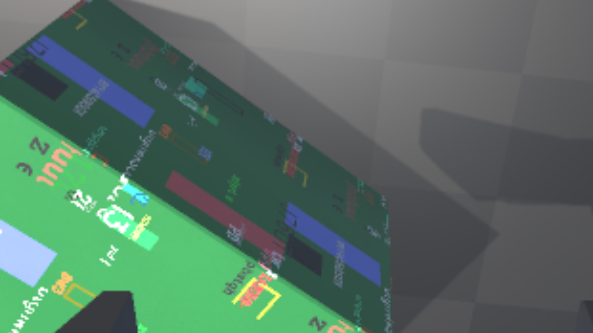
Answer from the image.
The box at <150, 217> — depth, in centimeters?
Depth: 20.1cm.
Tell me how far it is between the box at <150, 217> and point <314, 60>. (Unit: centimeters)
Approximately 9.7cm.
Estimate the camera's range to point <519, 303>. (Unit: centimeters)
30.9cm or so.
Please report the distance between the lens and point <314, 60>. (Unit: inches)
About 10.8in.
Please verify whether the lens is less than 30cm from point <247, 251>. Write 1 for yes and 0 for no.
1
